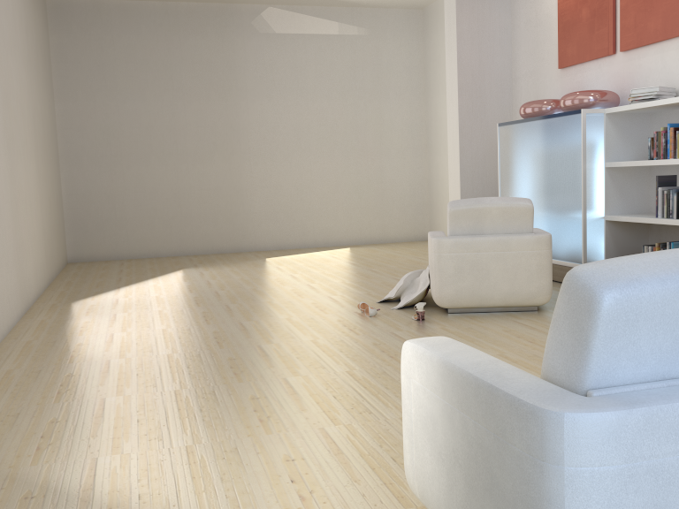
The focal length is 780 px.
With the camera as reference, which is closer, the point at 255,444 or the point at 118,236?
the point at 255,444

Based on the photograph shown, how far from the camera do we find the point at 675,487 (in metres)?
1.54

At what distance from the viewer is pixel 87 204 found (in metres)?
11.2

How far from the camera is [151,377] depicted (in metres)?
4.31

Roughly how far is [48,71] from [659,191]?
7789 mm

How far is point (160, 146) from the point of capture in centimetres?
1133

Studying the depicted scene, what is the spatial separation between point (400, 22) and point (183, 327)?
7.77 metres

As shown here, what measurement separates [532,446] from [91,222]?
10389 millimetres

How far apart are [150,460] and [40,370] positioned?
1.90 m

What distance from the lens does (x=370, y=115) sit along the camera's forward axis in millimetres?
12054

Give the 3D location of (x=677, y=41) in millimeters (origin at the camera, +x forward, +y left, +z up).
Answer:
(6437, -2824, 1777)

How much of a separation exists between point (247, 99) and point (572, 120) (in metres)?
5.92

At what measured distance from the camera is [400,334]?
5156 mm

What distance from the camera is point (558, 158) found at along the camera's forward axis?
712 cm

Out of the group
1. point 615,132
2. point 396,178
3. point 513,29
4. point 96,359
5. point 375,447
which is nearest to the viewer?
point 375,447

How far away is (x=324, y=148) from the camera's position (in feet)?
39.1

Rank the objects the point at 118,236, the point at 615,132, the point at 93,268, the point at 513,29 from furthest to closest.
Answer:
the point at 118,236 → the point at 93,268 → the point at 513,29 → the point at 615,132

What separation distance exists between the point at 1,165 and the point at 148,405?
125 inches

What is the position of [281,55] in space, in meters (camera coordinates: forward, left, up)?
(11.65, 0.85, 2.93)

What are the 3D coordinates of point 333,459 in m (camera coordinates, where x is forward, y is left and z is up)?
(2.91, 0.02, -0.76)

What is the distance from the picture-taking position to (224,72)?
451 inches

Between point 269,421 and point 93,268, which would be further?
point 93,268
